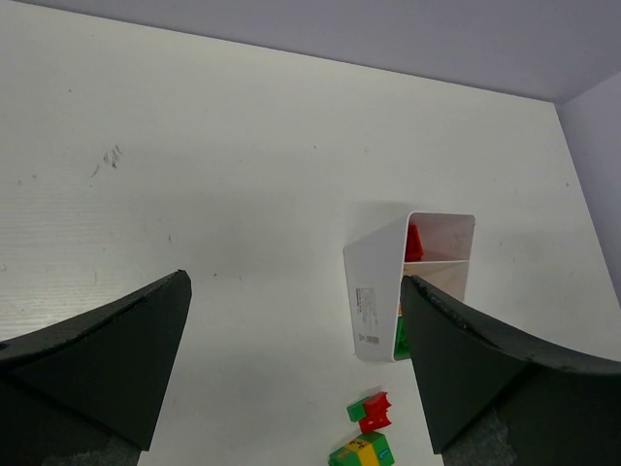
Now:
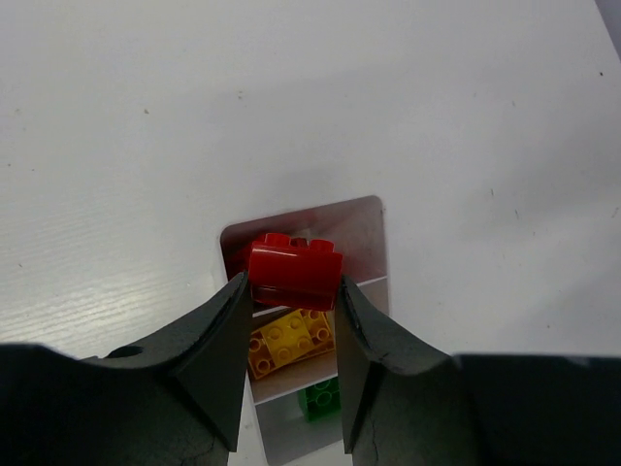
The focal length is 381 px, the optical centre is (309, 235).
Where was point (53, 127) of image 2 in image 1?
[265, 144]
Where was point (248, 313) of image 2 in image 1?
on the gripper
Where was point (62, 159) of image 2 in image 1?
[268, 164]
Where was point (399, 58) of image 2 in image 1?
[453, 148]
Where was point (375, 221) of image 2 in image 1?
[467, 230]
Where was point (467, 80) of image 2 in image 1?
[490, 170]
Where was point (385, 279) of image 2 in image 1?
[468, 262]
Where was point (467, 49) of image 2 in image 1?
[491, 151]
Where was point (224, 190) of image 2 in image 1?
[353, 204]
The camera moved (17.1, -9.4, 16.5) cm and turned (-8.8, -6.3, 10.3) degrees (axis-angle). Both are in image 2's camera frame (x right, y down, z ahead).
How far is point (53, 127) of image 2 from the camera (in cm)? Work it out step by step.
In image 1: (265, 144)
Lens distortion: small
Corrected for the turn = (265, 144) rotated by (8.8, 6.3, -10.3) degrees = (284, 87)
Disparity in x = 284 - 53 = 231 px
Pixels from centre = 284 - 309 = -25 px
Depth = (focal length * move right - pixels from centre * move ahead) / disparity = (381 * 17.1 - (-25) * 16.5) / 231 = (6515.1 - (-412.5)) / 231 = 6927.6 / 231 = 30.0 cm
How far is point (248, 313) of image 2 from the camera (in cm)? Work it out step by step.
In image 1: it moves with the camera, so can't triangulate
Depth by eye ≈ 13.1 cm
